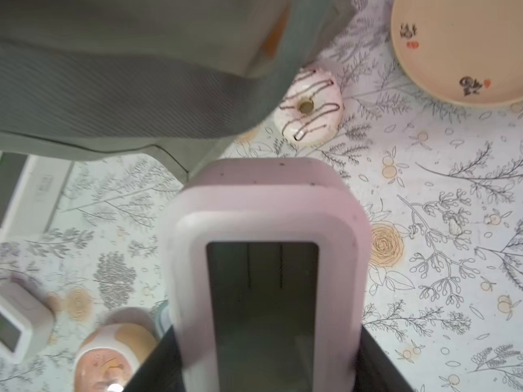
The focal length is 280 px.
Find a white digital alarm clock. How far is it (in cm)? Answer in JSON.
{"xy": [266, 231], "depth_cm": 6.7}
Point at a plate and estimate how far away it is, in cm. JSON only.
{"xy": [493, 16], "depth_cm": 25.0}
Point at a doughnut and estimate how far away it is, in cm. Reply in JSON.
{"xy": [310, 111], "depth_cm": 25.7}
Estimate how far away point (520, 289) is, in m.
0.238
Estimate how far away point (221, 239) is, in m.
0.068
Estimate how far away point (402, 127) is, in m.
0.267
